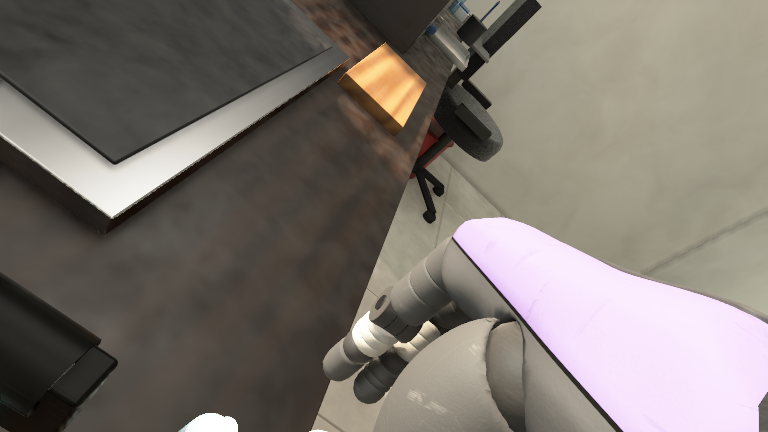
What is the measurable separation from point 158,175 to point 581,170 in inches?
129.69

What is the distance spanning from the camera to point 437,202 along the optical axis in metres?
2.771

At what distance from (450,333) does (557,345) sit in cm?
2.6

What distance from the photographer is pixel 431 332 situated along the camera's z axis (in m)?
0.169

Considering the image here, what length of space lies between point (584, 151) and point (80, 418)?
333.4 centimetres

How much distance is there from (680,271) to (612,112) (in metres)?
1.392

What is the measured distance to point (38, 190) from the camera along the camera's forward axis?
0.275 metres

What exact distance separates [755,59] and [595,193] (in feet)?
3.991

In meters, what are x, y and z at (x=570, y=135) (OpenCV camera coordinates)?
(1.365, -0.589, 3.023)

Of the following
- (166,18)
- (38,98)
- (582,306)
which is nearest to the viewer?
(582,306)

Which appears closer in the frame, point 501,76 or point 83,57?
point 83,57

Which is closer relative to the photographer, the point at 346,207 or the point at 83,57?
the point at 83,57

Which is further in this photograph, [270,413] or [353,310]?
[353,310]

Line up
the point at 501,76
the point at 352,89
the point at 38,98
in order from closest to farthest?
the point at 38,98, the point at 352,89, the point at 501,76

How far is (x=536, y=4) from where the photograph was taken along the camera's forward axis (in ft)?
6.015

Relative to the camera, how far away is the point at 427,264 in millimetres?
140

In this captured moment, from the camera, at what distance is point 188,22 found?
455mm

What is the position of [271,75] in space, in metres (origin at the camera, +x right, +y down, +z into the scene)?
(-0.138, -0.172, 0.506)

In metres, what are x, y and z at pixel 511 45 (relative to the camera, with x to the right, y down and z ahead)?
(0.866, -1.158, 2.805)

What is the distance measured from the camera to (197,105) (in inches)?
15.20

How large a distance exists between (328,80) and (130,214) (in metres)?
0.439

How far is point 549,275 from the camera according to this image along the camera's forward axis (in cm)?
8.2

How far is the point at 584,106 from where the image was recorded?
290.1 cm
